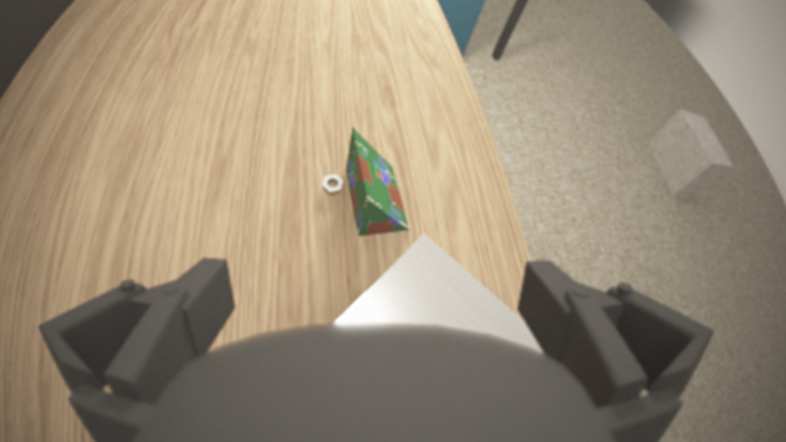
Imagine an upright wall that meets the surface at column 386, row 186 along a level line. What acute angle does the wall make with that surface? 37 degrees.
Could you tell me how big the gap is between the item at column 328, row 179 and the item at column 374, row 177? 7 millimetres.
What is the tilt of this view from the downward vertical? 30 degrees.
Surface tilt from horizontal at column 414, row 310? 0 degrees.
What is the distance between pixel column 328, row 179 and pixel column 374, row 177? 64 millimetres.
